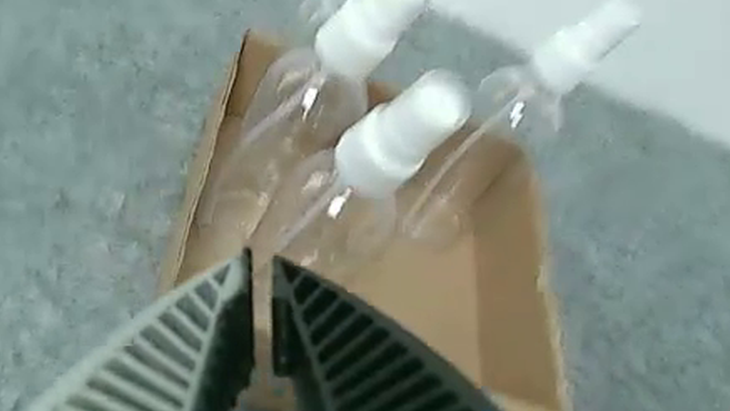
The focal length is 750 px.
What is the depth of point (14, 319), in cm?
30.9
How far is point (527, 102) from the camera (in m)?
0.387
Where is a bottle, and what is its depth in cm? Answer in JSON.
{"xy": [520, 99], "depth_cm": 38.7}
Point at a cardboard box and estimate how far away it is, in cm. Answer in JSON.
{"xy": [475, 299], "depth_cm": 42.1}
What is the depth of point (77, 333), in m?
0.315
